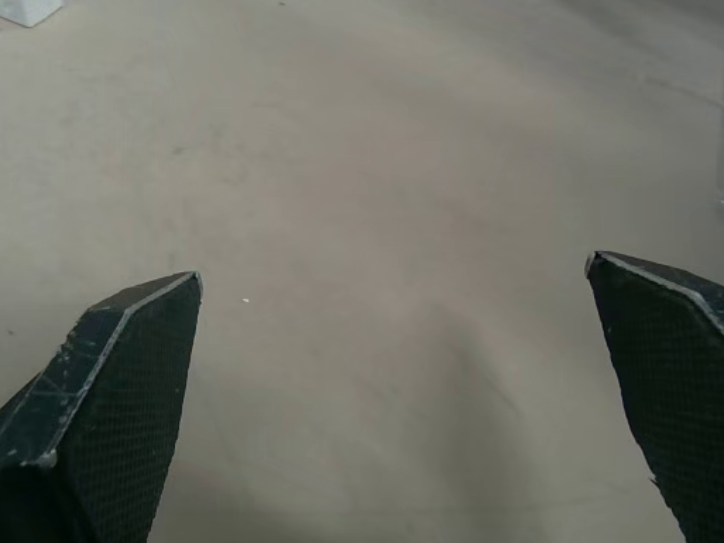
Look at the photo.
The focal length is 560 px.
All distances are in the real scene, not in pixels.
The distance of the spot at (131,178) from the spot at (696,409) is about 0.13 m.
The spot at (229,99) is at a depth of 0.16 m.
Relative to the camera, the spot at (131,178) sits at a depth of 0.14 m.
As the crow flies, the spot at (93,521) to the spot at (390,425) is 0.06 m.
